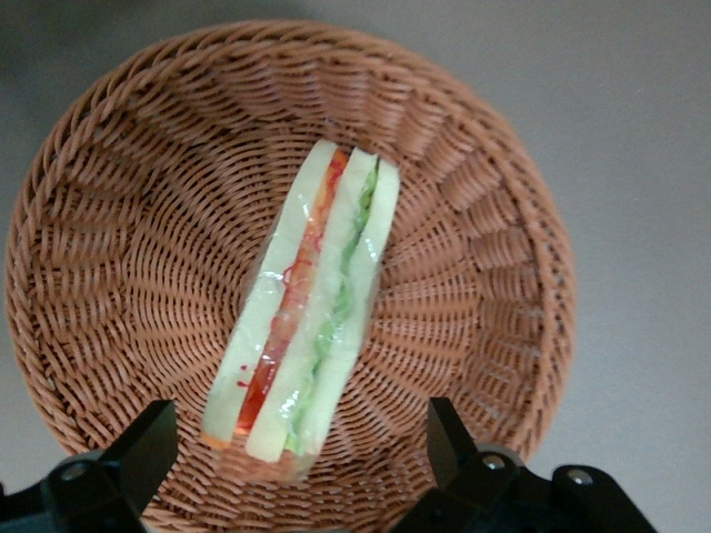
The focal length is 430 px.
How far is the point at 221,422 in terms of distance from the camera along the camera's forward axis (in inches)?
7.64

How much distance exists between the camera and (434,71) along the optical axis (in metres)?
0.19

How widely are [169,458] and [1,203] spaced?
0.783 feet

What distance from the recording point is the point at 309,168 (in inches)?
7.99

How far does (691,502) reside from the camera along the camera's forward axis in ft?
0.94

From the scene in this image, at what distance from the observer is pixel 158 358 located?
0.906 feet

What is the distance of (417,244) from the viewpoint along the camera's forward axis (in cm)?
24.7

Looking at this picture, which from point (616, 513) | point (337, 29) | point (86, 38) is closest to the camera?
point (616, 513)

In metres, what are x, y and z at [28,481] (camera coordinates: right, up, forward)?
(-0.237, -0.150, 0.309)

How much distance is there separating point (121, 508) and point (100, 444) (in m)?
0.20

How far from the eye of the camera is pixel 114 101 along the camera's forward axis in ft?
0.66

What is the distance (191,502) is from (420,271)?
0.20 m

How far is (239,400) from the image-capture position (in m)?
0.19

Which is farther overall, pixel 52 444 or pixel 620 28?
pixel 52 444

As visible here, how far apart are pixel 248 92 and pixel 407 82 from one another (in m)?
0.08

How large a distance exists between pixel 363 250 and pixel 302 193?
0.04m

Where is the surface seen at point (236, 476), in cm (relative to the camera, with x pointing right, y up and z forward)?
(-7.9, -13.1, 27.4)

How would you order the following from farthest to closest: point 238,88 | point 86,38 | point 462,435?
point 86,38 > point 238,88 > point 462,435

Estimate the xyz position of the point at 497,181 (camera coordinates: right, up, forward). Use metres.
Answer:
(0.067, 0.044, 0.207)

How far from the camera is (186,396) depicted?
28.1cm

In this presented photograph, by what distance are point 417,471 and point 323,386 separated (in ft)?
0.35

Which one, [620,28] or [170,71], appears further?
[620,28]

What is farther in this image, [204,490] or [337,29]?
[204,490]
